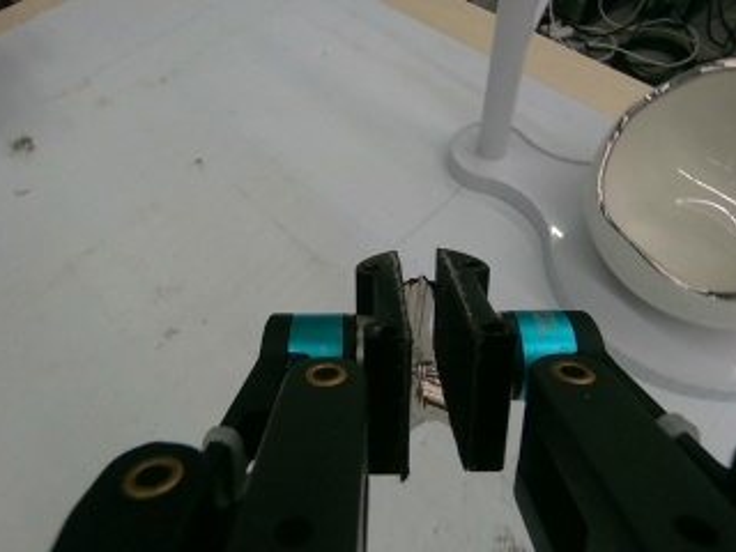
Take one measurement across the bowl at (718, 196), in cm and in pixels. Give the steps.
True size ≈ 13.2 cm
Edge pixels: (718, 65), (718, 327)
Size in pixels = 327 − 65 = 262 px
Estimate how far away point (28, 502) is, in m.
0.26
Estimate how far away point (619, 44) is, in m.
1.41
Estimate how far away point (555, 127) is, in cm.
37.3
